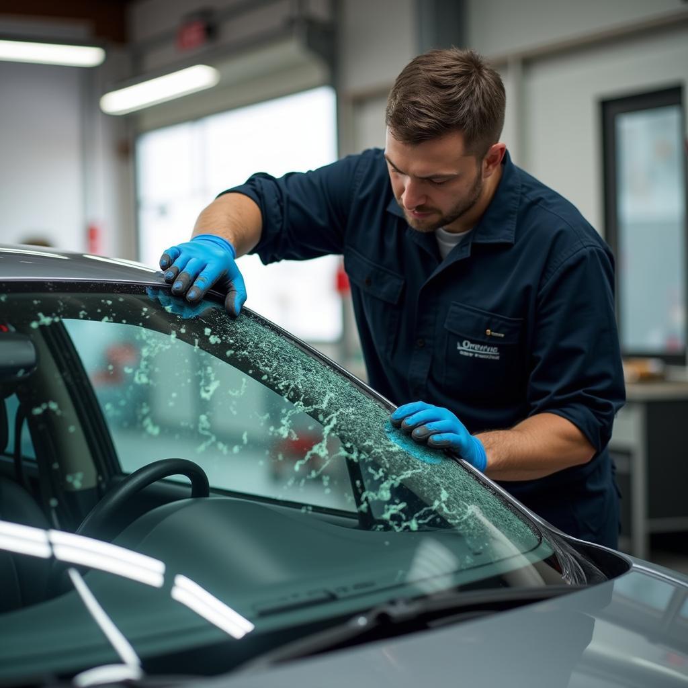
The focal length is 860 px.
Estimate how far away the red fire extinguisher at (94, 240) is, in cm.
717.6
